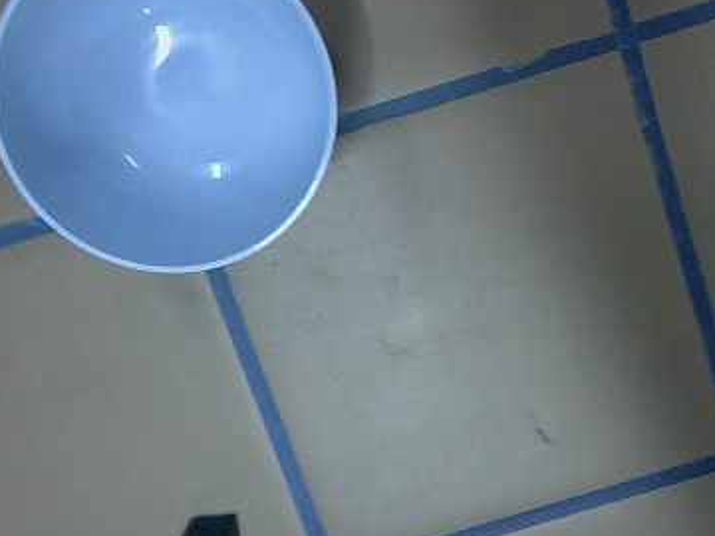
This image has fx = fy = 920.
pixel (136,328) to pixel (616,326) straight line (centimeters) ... 24.8
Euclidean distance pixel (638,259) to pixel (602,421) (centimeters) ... 9.0
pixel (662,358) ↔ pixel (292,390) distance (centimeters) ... 19.4
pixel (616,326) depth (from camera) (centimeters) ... 47.2
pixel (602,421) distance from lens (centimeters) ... 48.5
